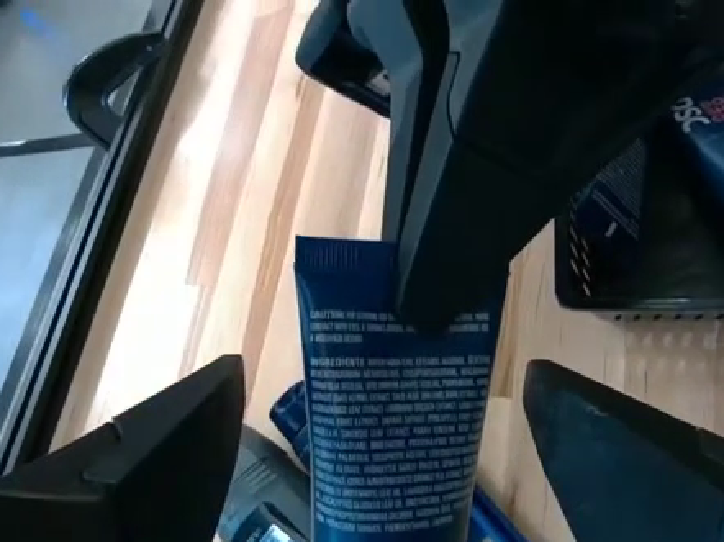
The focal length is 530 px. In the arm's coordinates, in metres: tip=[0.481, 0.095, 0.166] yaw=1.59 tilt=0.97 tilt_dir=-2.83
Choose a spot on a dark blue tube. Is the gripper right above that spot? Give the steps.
Dark blue tube: pixel (400, 428)
Where the gripper would land: (386, 391)
Offset right in the image ≈ 0.004 m
Offset up in the image ≈ -0.010 m
Image right, in the arm's axes = (cos(yaw), sin(yaw)) = (cos(1.59), sin(1.59)) = (-0.019, 1.000)
Image up, in the arm's axes = (-sin(yaw), cos(yaw)) = (-1.000, -0.019)
Move = offset right * image right + offset up * image up = 0.004 * (-0.019, 1.000) + (-0.010) * (-1.000, -0.019) = (0.010, 0.004) m
New position = tip + move = (0.481, 0.095) + (0.010, 0.004) = (0.491, 0.099) m
Distance to move = sqrt(0.010^2 + 0.004^2) = 0.011 m
Lined up (within 0.02 m)? 0.011 < 0.02, so yes
